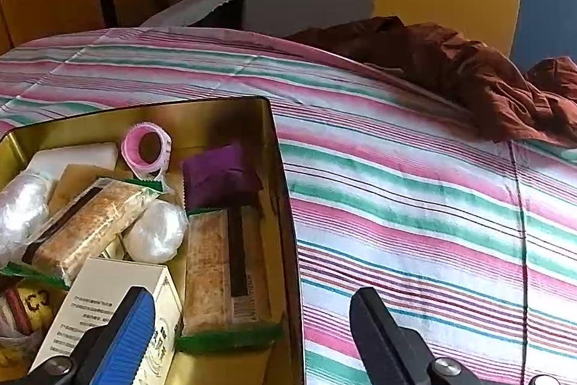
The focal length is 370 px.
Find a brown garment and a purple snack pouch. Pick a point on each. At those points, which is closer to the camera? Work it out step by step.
Brown garment: pixel (551, 103), depth: about 34.8 cm
Purple snack pouch: pixel (217, 176), depth: about 28.2 cm
Depths: 28.2 < 34.8
Answer: purple snack pouch
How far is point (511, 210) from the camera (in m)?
0.275
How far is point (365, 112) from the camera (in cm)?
38.3
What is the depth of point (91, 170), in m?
0.286
